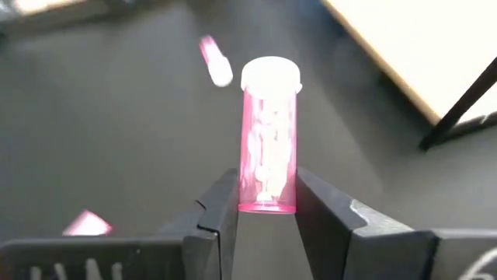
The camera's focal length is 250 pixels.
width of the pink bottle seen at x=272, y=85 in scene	0.021 m.
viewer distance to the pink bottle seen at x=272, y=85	0.104 m.
